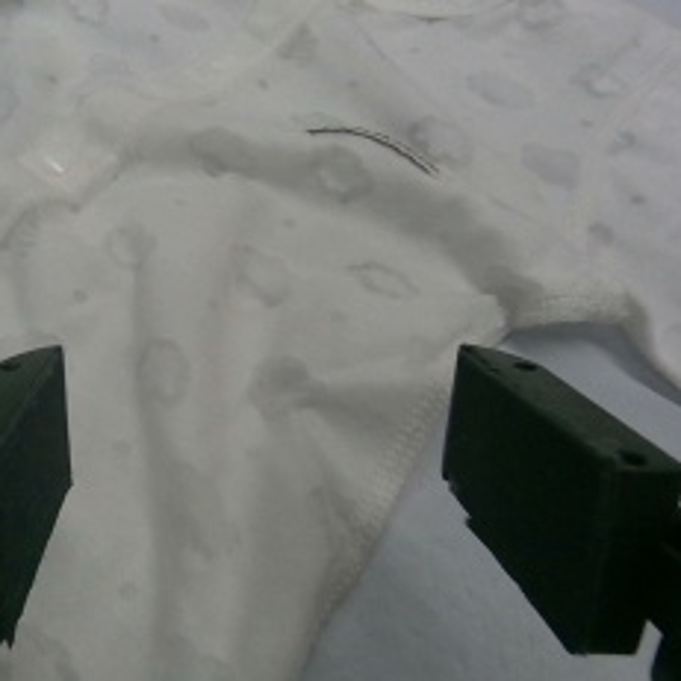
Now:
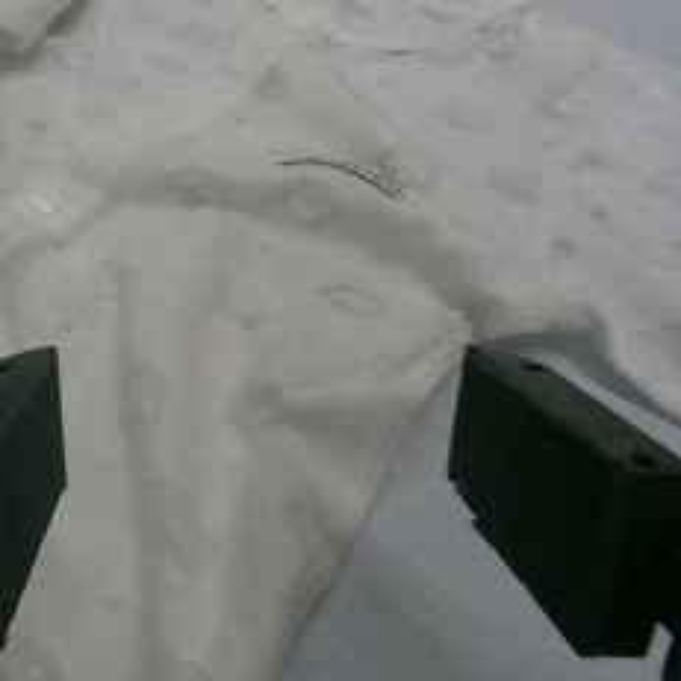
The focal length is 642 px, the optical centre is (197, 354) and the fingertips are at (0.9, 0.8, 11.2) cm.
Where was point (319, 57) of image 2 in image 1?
[349, 20]
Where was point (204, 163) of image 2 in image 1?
[227, 127]
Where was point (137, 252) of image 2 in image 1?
[154, 218]
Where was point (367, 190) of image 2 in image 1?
[400, 163]
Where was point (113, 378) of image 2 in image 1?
[129, 351]
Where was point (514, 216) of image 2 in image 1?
[551, 198]
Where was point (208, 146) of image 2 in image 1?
[230, 109]
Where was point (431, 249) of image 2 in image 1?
[466, 229]
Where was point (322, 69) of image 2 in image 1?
[352, 32]
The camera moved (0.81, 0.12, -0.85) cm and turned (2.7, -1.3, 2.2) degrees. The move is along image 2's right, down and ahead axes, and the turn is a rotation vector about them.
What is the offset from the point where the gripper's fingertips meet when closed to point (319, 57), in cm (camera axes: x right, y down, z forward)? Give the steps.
In image 1: (349, 20)
Lens distortion: small
Without the rotation = (349, 20) rotated by (-2.7, 1.3, -2.2) degrees = (349, 50)
Shift in x = 349 - 319 = 30 px
Pixels from centre = 349 - 197 = 152 px
Depth = (focal length · move right - pixels from centre · move ahead) / shift = (642 · 0.81 - 152 · (-0.85)) / 30 = (520.02 - (-129.2)) / 30 = 649.22 / 30 = 21.6 cm
Right of the camera = (x - centre x) · depth / focal length = (319 - 197) · 21.6 / 642 = 4.1 cm
Down from the camera = (y - centre y) · depth / focal length = (57 - 354) · 21.6 / 642 = -10.0 cm
Offset = (right, down, depth) - fingertips = (4.1, -10.0, 21.6) - (0.9, 0.8, 11.2) = (3.2, -10.8, 10.4) cm
Between the fingers? no
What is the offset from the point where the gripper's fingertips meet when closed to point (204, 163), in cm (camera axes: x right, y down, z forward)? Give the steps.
In image 1: (227, 127)
Lens distortion: small
Without the rotation = (227, 127) rotated by (-2.7, 1.3, -2.2) degrees = (233, 159)
Shift in x = 233 - 204 = 29 px
Pixels from centre = 233 - 197 = 36 px
Depth = (focal length · move right - pixels from centre · move ahead) / shift = (642 · 0.81 - 36 · (-0.85)) / 29 = (520.02 - (-30.6)) / 29 = 550.62 / 29 = 19.0 cm
Right of the camera = (x - centre x) · depth / focal length = (204 - 197) · 19.0 / 642 = 0.2 cm
Down from the camera = (y - centre y) · depth / focal length = (163 - 354) · 19.0 / 642 = -5.7 cm
Offset = (right, down, depth) - fingertips = (0.2, -5.7, 19.0) - (0.9, 0.8, 11.2) = (-0.7, -6.5, 7.8) cm
Between the fingers? no
